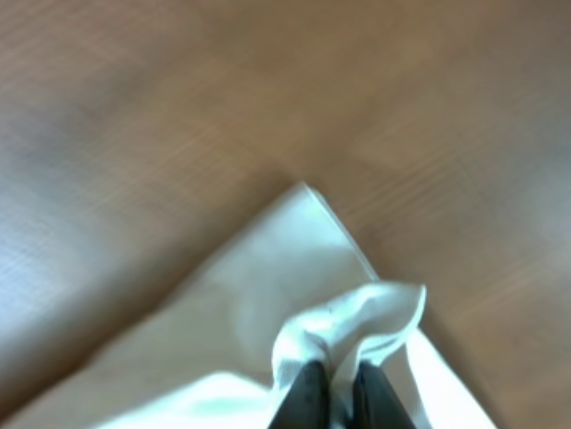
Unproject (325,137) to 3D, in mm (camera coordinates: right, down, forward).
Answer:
(14, -27, 177)

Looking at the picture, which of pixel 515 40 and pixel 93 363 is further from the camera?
pixel 93 363

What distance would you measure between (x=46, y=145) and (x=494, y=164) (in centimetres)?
15.5

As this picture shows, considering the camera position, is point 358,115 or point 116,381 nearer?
point 358,115

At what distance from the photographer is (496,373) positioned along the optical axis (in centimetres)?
20.1

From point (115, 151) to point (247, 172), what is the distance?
0.044 meters

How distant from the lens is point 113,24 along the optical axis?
169 millimetres

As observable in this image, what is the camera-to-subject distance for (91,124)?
17.8cm

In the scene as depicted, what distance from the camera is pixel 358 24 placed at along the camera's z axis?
0.166m

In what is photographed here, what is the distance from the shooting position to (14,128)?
179 millimetres

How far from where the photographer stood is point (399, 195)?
0.595 feet

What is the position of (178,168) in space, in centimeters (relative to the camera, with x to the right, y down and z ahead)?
(-3.6, -1.6, 18.1)

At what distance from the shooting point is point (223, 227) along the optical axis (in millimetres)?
186

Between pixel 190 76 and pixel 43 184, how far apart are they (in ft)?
0.206

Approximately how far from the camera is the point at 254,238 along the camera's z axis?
0.187m

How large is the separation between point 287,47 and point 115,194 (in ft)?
0.255

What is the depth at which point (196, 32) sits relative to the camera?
0.168 m

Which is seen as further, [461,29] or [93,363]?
[93,363]

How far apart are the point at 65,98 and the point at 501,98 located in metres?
0.148

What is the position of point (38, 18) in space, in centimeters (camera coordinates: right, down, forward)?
(-7.7, -6.2, 16.9)

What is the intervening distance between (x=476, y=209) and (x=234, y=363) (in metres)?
0.107
